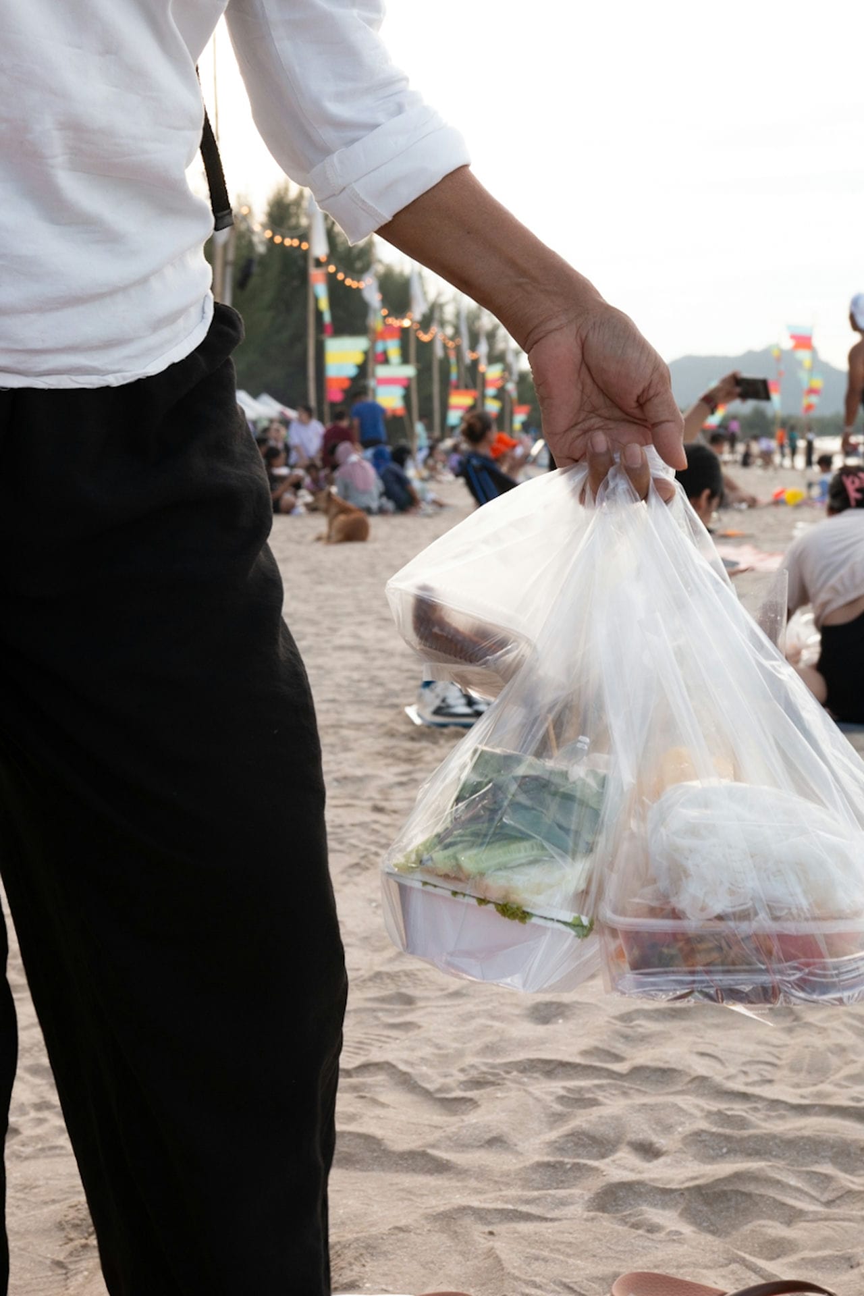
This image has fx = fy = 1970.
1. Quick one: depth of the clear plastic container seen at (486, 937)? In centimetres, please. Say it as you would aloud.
one hundred twenty-five centimetres
